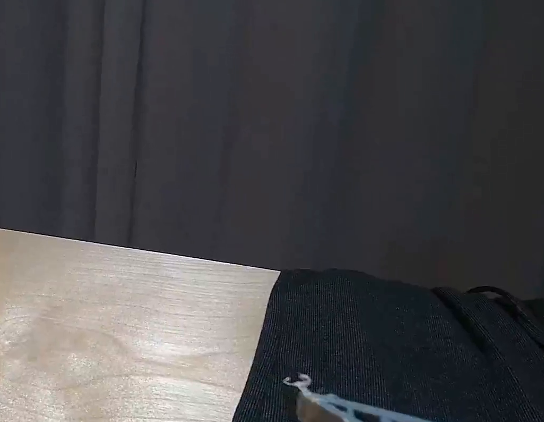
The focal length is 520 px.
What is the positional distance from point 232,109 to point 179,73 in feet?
0.432

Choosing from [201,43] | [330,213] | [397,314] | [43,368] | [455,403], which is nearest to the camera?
[43,368]

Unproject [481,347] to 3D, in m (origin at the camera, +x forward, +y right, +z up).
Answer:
(0.381, 0.150, -0.094)

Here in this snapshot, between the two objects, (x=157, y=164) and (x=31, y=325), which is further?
(x=157, y=164)

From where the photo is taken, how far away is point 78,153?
1092 mm

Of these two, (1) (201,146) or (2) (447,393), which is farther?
(1) (201,146)

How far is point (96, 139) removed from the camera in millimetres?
1085

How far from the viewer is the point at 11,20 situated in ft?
3.333

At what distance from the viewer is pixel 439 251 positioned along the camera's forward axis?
117.6 cm

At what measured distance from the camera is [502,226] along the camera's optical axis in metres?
1.149

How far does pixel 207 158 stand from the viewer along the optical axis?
1115 millimetres

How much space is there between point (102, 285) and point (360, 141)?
812 mm

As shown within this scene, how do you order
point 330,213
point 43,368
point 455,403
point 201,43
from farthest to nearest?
1. point 330,213
2. point 201,43
3. point 455,403
4. point 43,368

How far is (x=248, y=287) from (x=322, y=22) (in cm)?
76.1

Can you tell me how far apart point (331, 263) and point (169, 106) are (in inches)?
19.29

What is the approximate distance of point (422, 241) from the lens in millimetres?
1174

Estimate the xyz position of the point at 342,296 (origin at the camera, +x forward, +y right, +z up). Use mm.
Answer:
(413, 57, -65)

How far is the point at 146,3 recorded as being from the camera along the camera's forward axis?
1024 mm

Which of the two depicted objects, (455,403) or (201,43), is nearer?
(455,403)

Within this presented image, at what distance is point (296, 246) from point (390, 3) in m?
0.518

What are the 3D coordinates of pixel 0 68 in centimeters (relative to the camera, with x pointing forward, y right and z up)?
(104.2, -57.4, 32.5)

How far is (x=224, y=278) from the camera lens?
17.20 inches

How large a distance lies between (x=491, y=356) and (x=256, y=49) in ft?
2.713
